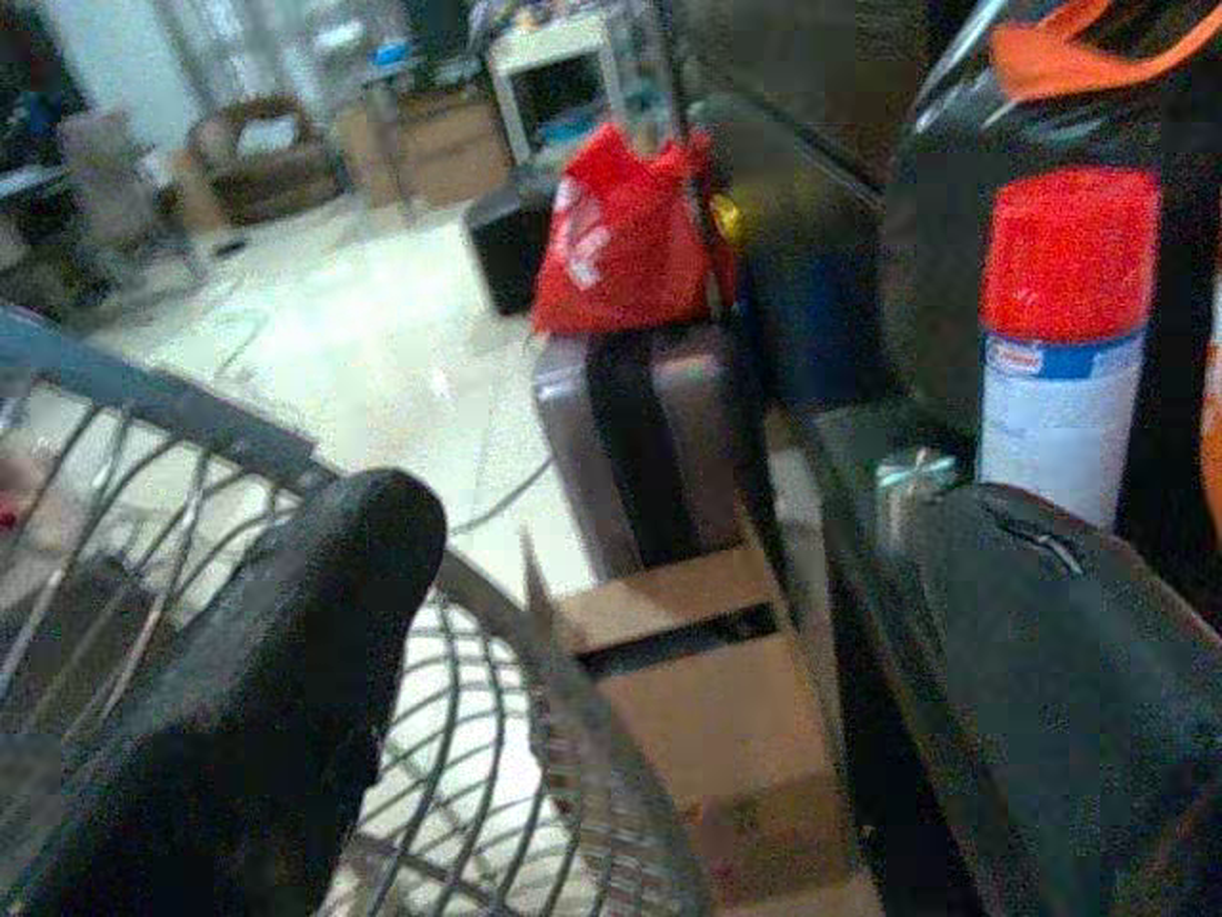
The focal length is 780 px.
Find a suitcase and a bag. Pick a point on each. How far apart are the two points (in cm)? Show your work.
Suitcase: at (652, 430), depth ≈ 89.8 cm
Bag: at (625, 262), depth ≈ 86.8 cm
Gap across the image ≈ 19.0 cm
Depth gap = 89.8 - 86.8 = 3.0 cm
Distance = √(gap across the image² + depth gap²) = √(19.0² + 3.0²) = 19.2 cm
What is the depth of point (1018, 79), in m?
0.323
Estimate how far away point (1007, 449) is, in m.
0.336
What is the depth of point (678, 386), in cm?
87.1
